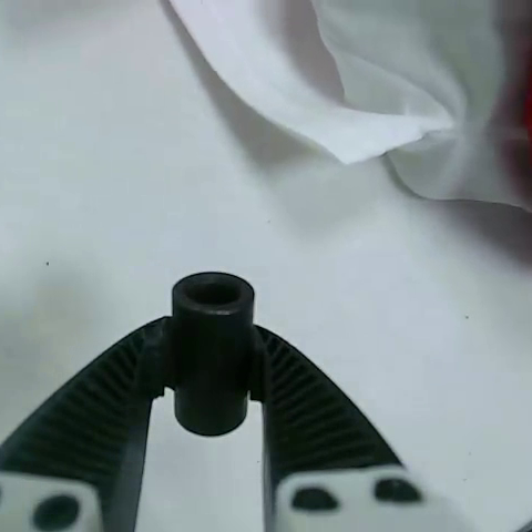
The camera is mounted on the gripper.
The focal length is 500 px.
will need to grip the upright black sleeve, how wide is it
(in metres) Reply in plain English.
A grasp on the upright black sleeve requires a jaw opening of about 0.022 m.
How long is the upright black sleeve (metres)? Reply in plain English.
In the real world, the longest dimension of the upright black sleeve is about 0.044 m.
